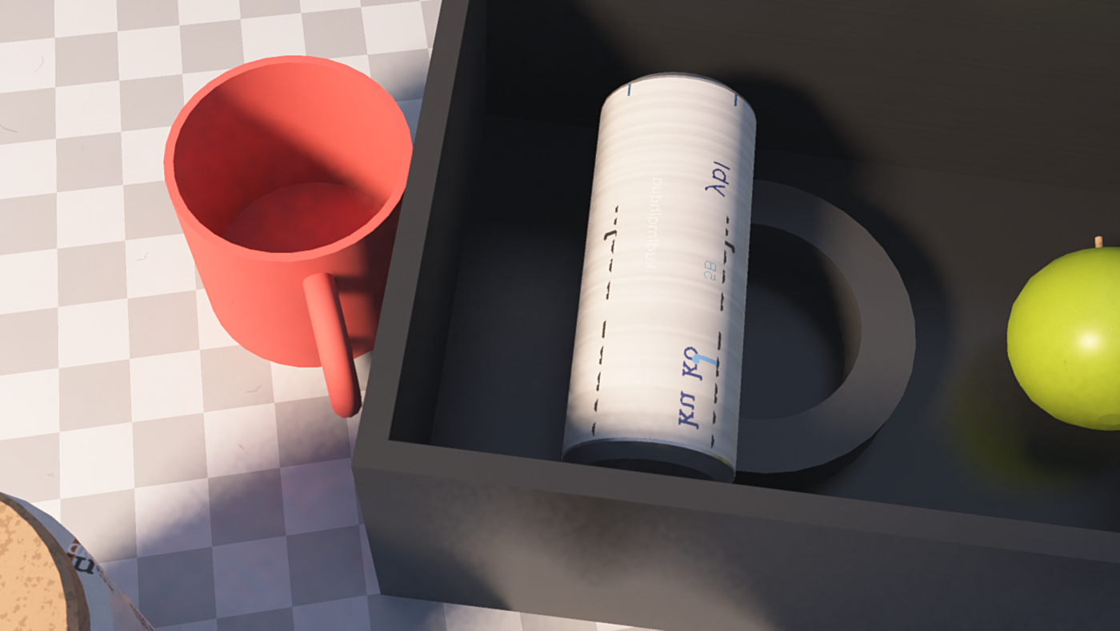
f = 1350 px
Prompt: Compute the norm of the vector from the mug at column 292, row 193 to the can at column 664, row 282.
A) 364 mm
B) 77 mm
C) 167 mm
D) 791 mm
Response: C

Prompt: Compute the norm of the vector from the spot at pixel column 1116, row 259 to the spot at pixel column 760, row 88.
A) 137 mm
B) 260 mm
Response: A

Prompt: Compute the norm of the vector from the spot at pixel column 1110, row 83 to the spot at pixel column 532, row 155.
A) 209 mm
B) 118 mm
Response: A

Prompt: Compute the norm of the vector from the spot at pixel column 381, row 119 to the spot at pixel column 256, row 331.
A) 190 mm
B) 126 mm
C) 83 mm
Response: C

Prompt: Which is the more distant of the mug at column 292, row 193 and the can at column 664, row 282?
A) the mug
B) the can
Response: A

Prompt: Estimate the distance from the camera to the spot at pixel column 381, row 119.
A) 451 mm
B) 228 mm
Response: A

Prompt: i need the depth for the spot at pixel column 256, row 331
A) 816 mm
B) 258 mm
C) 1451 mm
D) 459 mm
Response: D

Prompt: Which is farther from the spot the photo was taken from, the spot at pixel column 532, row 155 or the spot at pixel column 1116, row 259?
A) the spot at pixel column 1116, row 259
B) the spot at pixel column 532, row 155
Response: B

